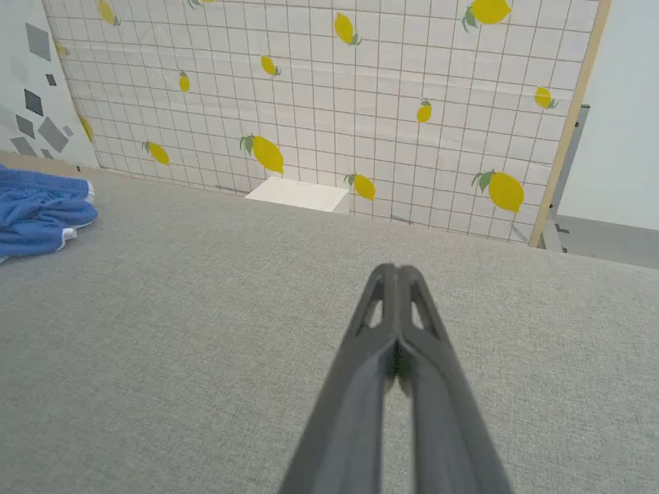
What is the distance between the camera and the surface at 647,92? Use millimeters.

Maybe 798 millimeters.

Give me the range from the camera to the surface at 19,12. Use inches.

Somewhere near 42.6 inches.

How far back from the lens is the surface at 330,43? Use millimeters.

Its depth is about 837 millimeters.

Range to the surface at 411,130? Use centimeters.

86.7 centimeters from the camera.

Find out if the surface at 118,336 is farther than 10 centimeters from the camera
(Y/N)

Y

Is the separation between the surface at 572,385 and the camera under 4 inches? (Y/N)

N

